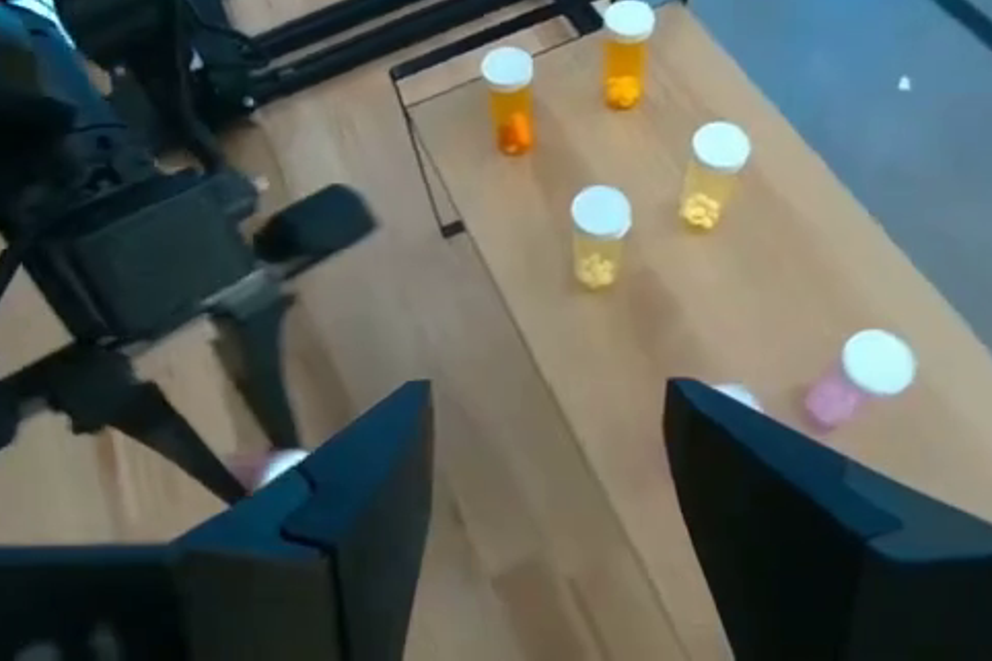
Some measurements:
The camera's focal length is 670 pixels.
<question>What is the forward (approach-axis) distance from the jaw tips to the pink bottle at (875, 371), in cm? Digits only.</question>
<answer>13.2</answer>
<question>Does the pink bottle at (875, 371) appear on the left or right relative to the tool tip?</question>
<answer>right</answer>
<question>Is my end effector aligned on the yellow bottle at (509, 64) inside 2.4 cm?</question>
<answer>no</answer>
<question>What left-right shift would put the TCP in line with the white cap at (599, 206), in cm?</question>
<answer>right by 3.5</answer>
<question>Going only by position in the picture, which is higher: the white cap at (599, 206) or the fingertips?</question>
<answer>the white cap at (599, 206)</answer>
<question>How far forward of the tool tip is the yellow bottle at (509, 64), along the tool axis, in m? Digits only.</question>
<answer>0.271</answer>
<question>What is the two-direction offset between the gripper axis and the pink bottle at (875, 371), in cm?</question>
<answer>right by 13.5 and down by 6.3</answer>
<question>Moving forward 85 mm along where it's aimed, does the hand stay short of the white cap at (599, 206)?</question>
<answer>yes</answer>
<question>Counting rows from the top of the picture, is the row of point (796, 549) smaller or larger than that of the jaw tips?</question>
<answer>larger</answer>
